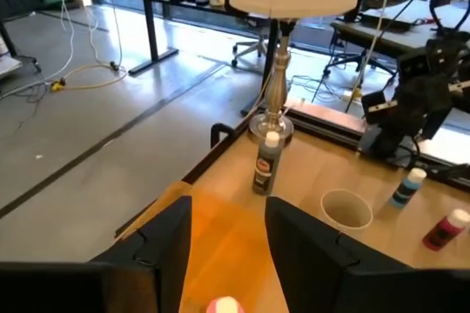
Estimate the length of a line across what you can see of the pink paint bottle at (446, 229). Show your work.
True span ≈ 3.7 cm
Edge pixels: (440, 221), (453, 237)
Span in pixels = √((453 − 440)² + (237 − 221)²) = 21 px
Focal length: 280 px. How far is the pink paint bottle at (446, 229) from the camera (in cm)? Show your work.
Depth = focal length × true span ÷ span in pixels = 280 × 3.7 ÷ 21 = 49.3 cm
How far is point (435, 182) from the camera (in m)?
0.70
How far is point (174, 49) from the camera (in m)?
3.44
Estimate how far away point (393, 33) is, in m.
1.05
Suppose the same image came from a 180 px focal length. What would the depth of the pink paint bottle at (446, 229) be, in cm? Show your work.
Depth = focal length × true span ÷ span in pixels = 180 × 3.7 ÷ 21 = 31.7 cm
